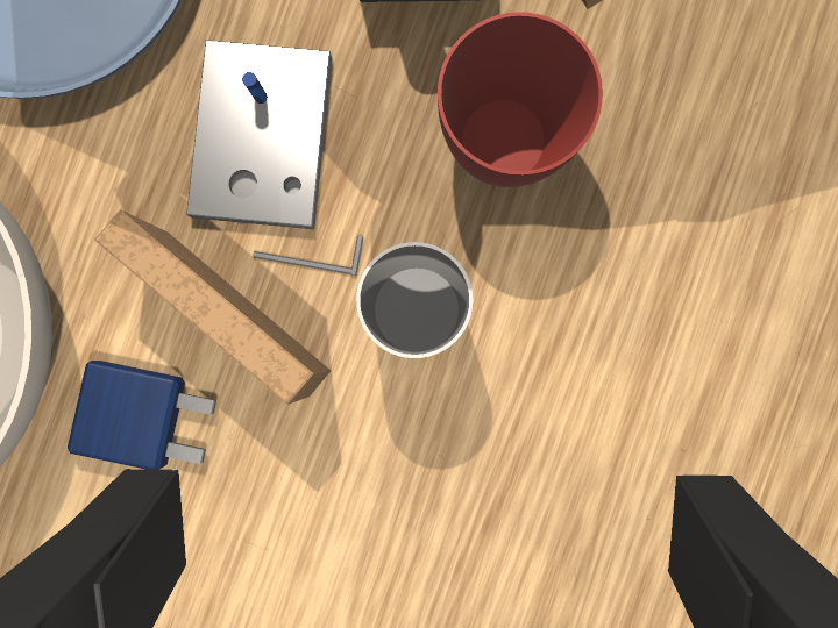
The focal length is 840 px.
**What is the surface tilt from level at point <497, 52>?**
Roughly 82 deg.

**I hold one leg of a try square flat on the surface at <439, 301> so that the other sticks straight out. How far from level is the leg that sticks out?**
Roughly 90 deg.

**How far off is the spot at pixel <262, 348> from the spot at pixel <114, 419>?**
Roughly 4 inches.

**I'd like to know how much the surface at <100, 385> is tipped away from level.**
Roughly 0 deg.

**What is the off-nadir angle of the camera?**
Roughly 3 deg.

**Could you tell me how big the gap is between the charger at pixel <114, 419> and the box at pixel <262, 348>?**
Roughly 1 inch.

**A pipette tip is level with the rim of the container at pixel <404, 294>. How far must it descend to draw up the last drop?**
Roughly 3 inches.

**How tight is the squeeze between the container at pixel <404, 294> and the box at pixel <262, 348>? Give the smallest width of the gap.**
Roughly 1 inch.

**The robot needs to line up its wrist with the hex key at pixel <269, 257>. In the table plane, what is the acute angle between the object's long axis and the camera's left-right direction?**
Roughly 10 deg.

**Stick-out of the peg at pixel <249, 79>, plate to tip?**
Roughly 1 inch.

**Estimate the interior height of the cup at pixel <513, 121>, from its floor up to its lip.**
Roughly 3 inches.

